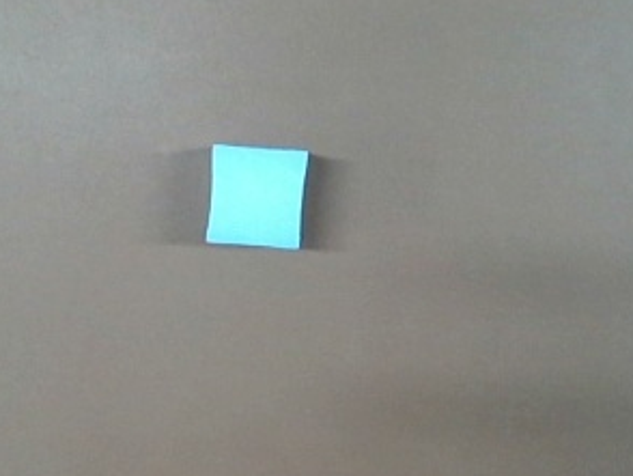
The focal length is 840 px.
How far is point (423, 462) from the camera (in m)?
0.61
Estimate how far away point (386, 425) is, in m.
0.60
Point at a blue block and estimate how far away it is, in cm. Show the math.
Location: (259, 182)
Edges: (254, 244), (260, 150)
Size in the image = sqrt((260 - 254)^2 + (244 - 150)^2) = 94 px
Real size ≈ 5.9 cm
Distance = focal length * real size / size in the image = 840 * 5.9 / 94 = 52.7 cm
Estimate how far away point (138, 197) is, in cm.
58.2
